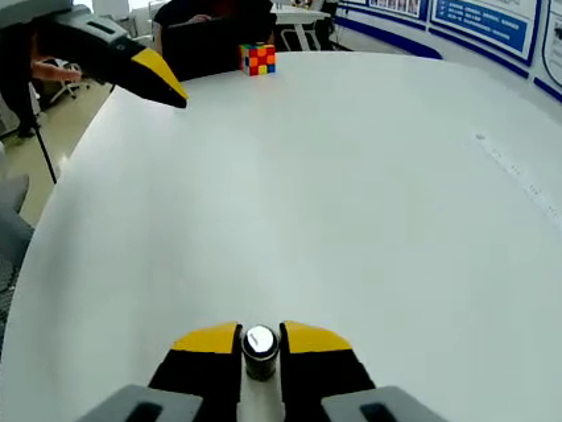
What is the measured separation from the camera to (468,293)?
16.9 cm

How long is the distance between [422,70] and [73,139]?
2459mm

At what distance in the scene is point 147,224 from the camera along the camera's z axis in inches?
8.46

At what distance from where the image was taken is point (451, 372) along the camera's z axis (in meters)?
0.130

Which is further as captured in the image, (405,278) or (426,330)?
(405,278)

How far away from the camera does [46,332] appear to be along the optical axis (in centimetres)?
13.3

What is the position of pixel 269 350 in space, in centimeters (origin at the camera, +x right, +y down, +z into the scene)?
(-0.4, 5.5, 10.0)

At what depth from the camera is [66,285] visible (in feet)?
0.541

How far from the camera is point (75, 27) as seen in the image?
4.50 inches

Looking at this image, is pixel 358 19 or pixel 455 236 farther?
pixel 358 19

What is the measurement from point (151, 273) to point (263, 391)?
0.368 ft

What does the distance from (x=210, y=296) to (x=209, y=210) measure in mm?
81

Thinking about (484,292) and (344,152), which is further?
(344,152)

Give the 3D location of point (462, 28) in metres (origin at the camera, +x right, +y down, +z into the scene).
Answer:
(1.592, -1.502, 1.609)

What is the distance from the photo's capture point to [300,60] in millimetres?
570

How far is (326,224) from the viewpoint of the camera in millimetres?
220

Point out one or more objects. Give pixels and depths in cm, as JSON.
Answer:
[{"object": "colour cube", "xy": [257, 61], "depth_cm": 46.7}]

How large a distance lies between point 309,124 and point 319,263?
0.205 metres
